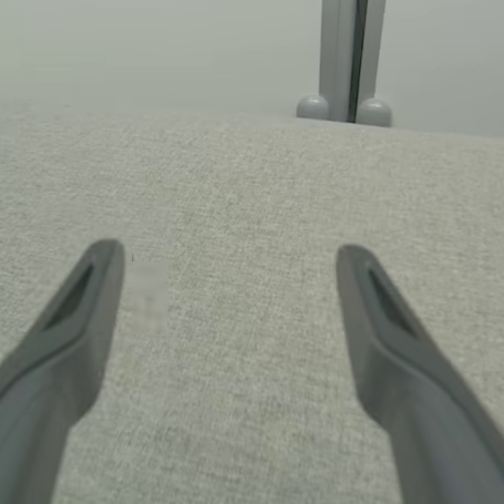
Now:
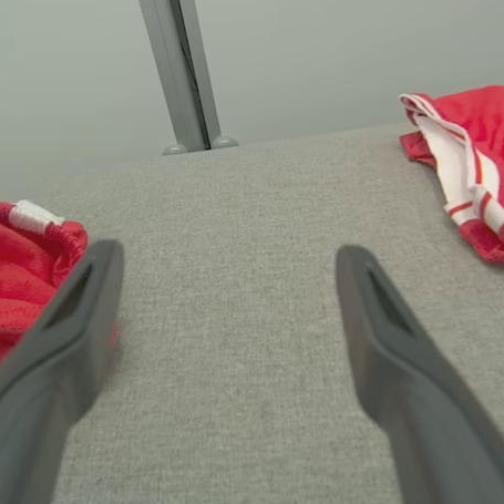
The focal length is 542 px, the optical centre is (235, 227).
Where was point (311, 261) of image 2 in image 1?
out of view
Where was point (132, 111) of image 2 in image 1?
[277, 45]
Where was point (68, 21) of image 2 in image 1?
out of view
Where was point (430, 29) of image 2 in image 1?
out of view
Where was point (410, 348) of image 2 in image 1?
on the gripper
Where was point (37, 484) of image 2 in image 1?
on the gripper
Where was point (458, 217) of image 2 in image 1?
out of view
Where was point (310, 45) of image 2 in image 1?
out of view
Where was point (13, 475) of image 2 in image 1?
on the gripper
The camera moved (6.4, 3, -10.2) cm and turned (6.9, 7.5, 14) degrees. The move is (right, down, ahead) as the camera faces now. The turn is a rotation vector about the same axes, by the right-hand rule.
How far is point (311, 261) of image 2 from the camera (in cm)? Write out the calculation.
Match in image 1: out of view, so can't triangulate
Depth ≈ 29.2 cm
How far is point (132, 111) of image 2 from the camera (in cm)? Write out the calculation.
Match in image 1: (277, 45)
Lens distortion: small
With the camera's turn undone = (277, 45) rotated by (-6.9, -7.5, -14) degrees = (170, 118)
Shift in x = 170 - 132 = 38 px
Pixels from centre = 170 - 235 = -65 px
Depth = (focal length · move right - pixels from centre · move ahead) / shift = (542 · 6.4 - (-65) · (-10.2)) / 38 = (3468.8 - 663) / 38 = 2805.8 / 38 = 73.8 cm
